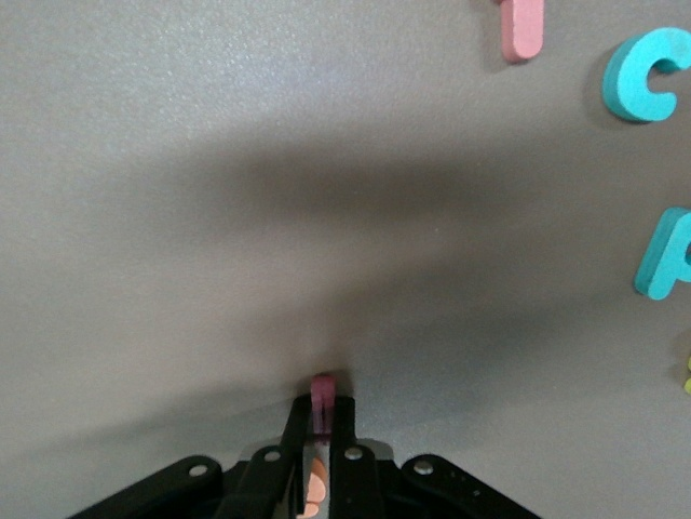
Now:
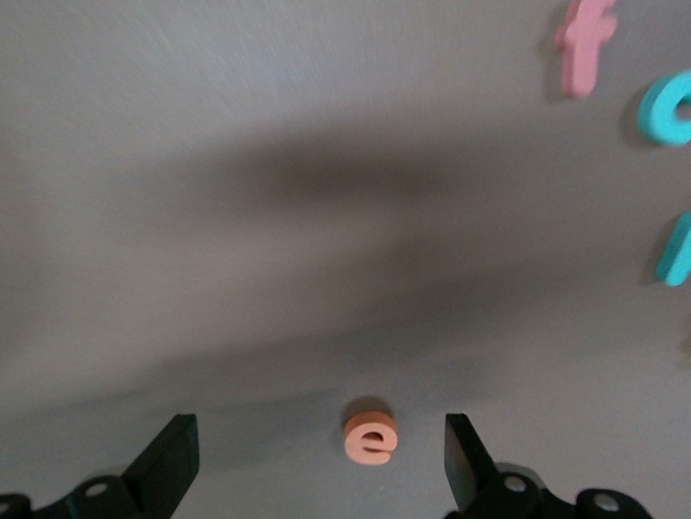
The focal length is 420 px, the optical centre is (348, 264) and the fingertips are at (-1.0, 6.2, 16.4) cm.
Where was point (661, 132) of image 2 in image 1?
[632, 107]
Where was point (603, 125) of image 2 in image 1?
[560, 101]
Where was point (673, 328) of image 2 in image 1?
[660, 350]
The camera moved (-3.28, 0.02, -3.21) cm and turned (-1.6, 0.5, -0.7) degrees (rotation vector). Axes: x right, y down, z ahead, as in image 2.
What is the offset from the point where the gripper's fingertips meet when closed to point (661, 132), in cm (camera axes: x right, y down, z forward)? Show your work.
Match in image 1: (632, 107)
Lens distortion: small
With the camera's turn undone = (632, 107) rotated by (1.6, -0.5, 0.7) degrees = (632, 98)
Parallax in y = 98 - 132 = -34 px
Pixels from centre = 98 - 264 = -166 px
Depth = (focal length × move down - pixels from centre × move ahead) / parallax = (420 × 0.02 - (-166) × (-3.21)) / (-34) = (8.4 - 532.86) / (-34) = -524.46 / (-34) = 15.4 cm
Right of the camera = (x - centre x) × depth / focal length = (661 - 348) × 15.4 / 420 = 11.5 cm
Down from the camera = (y - centre y) × depth / focal length = (132 - 264) × 15.4 / 420 = -4.8 cm
Offset = (right, down, depth) - fingertips = (11.5, -4.8, 15.4) - (-1.0, 6.2, 16.4) = (12.5, -11.0, -1.0) cm
Is that point where the fingertips would close? no
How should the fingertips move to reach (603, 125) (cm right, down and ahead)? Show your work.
Match in image 1: (560, 101)
Lens distortion: small
With the camera's turn undone = (560, 101) rotated by (1.6, -0.5, 0.7) degrees = (560, 91)
Parallax in x = 560 - 603 = -43 px
Pixels from centre = 560 - 348 = 212 px
Depth = (focal length × move right - pixels from centre × move ahead) / parallax = (420 × (-3.28) - 212 × (-3.21)) / (-43) = (-1377.6 - (-680.52)) / (-43) = -697.08 / (-43) = 16.2 cm
Right of the camera = (x - centre x) × depth / focal length = (603 - 348) × 16.2 / 420 = 9.8 cm
Down from the camera = (y - centre y) × depth / focal length = (125 - 264) × 16.2 / 420 = -5.4 cm
Offset = (right, down, depth) - fingertips = (9.8, -5.4, 16.2) - (-1.0, 6.2, 16.4) = (10.8, -11.6, -0.2) cm
Is that point where the fingertips would close? no
